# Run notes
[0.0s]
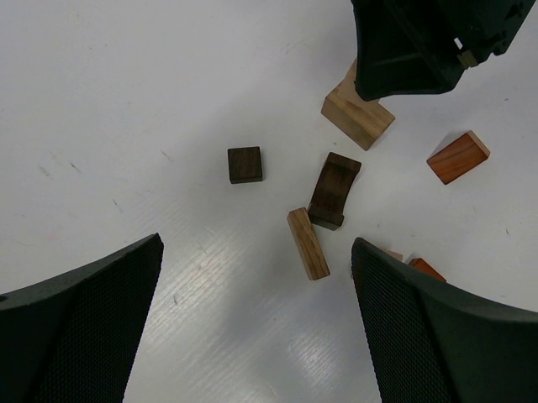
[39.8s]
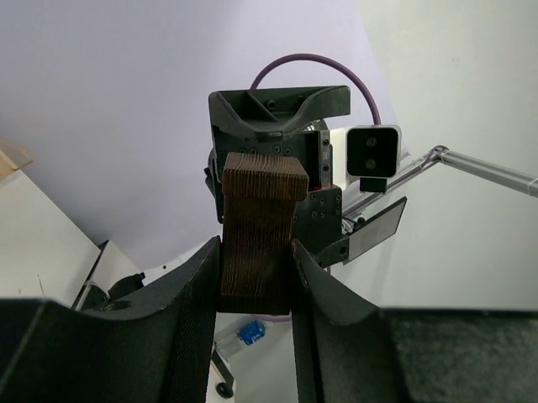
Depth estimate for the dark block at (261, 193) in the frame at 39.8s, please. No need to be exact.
Close to 12 cm.

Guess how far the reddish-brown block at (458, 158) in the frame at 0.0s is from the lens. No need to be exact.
Approximately 30 cm.

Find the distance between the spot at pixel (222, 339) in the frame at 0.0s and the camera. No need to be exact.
I'd estimate 28 cm.

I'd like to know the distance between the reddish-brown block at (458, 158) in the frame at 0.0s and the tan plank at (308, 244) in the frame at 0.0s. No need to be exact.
Around 16 cm, point to point.

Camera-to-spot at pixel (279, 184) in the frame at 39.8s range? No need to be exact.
12 cm or so.

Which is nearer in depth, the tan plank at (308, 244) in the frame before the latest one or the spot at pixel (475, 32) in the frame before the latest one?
Going with the spot at pixel (475, 32) in the frame before the latest one.

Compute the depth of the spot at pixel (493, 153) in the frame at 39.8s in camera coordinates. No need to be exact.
It's roughly 112 cm from the lens.

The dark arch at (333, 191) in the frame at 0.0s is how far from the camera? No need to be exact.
30 cm, roughly.

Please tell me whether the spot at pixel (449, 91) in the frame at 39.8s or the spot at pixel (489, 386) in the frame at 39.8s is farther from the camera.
That would be the spot at pixel (449, 91) in the frame at 39.8s.

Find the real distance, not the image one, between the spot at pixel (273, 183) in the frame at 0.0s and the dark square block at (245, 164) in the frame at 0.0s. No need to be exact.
Best guess: 3 cm.

